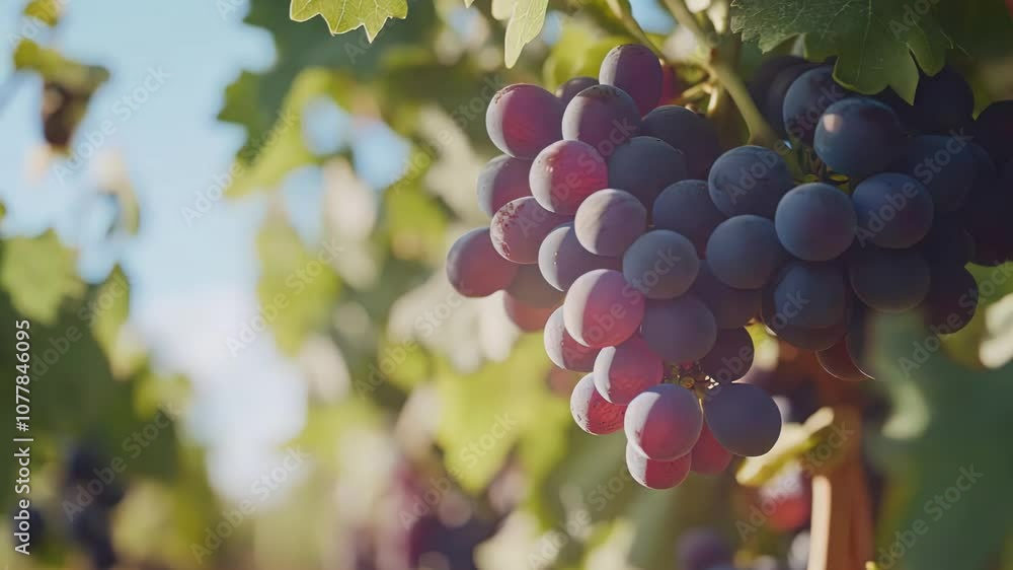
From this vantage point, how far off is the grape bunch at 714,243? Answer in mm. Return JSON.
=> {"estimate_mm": 304}
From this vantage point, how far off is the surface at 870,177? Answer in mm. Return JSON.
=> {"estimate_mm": 306}
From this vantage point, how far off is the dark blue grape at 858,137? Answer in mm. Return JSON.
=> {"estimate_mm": 302}
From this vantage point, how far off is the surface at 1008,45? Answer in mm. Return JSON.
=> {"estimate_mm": 343}
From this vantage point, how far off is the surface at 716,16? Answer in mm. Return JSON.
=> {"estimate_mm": 363}
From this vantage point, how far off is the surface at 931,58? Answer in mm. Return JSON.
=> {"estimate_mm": 320}
